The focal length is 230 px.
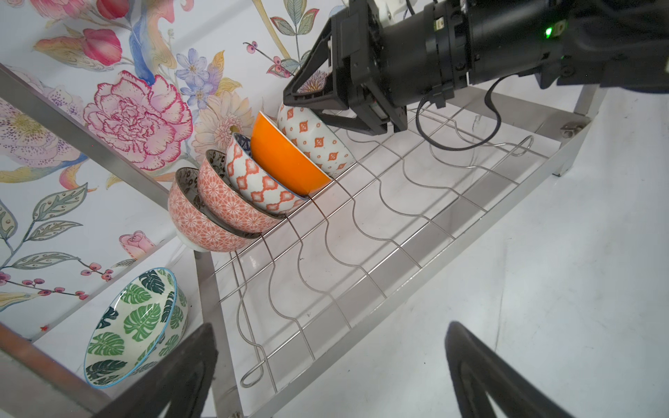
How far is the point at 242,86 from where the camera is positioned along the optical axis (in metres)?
0.41

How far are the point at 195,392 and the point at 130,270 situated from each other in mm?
523

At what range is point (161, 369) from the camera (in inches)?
2.77

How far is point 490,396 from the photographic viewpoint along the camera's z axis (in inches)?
2.75

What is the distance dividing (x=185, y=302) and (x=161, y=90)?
300 millimetres

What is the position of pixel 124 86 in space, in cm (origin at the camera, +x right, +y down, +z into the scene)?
(-30.3, -16.0, 34.2)

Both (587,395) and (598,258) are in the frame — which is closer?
(587,395)

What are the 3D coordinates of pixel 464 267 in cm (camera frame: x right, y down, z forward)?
(12.8, 5.8, 22.7)

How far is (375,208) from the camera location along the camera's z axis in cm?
30.0

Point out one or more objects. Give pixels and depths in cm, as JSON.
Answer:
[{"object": "diamond-patterned bowl", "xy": [319, 140], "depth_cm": 24.5}, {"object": "orange bowl", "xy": [285, 158], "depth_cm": 24.0}, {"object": "lattice-patterned bowl", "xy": [256, 181], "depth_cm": 23.8}]

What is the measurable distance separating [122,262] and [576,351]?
659 mm

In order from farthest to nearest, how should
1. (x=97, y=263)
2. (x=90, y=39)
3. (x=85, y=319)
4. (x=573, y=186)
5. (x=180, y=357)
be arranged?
(x=97, y=263)
(x=85, y=319)
(x=90, y=39)
(x=573, y=186)
(x=180, y=357)

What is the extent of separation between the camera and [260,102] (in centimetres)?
44.0

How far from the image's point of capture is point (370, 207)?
11.99 inches

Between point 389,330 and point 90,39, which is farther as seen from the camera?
point 90,39

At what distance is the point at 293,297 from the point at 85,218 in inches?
15.88

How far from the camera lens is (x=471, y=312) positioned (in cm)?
20.5

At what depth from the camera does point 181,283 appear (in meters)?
0.36
